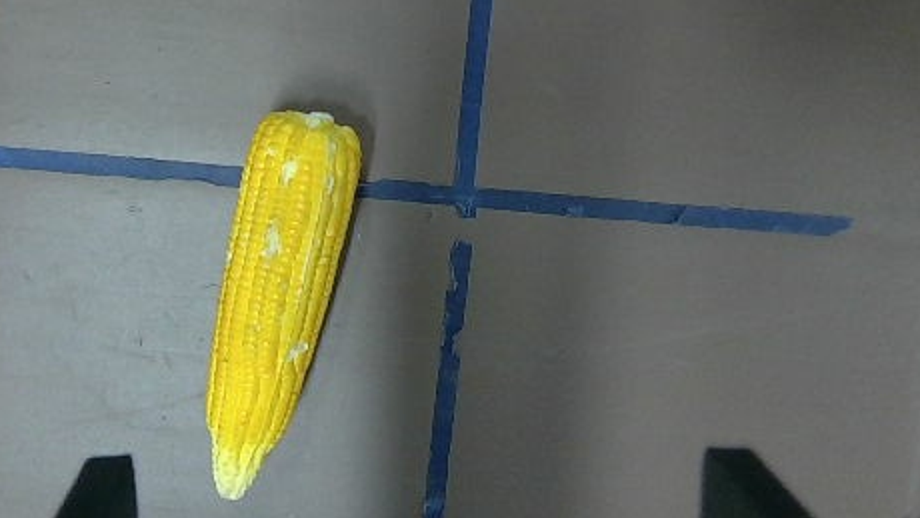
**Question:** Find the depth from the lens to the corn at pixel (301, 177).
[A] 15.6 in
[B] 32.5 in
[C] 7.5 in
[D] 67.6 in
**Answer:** A

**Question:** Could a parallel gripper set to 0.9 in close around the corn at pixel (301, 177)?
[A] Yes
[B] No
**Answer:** B

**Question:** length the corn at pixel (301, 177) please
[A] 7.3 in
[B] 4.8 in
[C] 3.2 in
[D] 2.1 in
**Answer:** A

